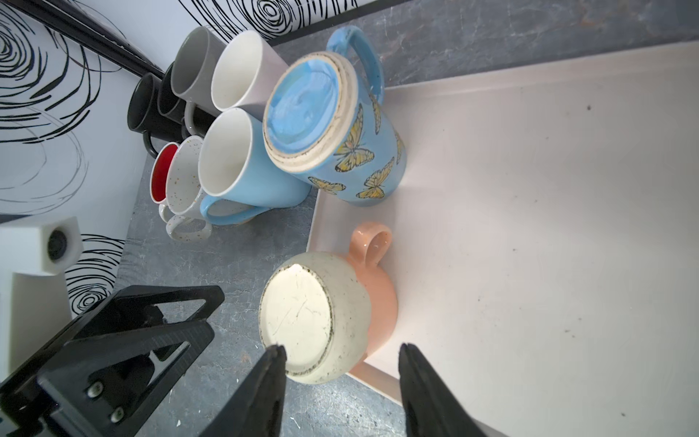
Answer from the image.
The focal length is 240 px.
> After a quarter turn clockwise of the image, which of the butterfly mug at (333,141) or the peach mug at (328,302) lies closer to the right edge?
The butterfly mug.
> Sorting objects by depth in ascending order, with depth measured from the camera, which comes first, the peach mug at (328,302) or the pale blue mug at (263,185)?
The peach mug.
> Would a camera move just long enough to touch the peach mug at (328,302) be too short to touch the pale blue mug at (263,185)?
Yes.
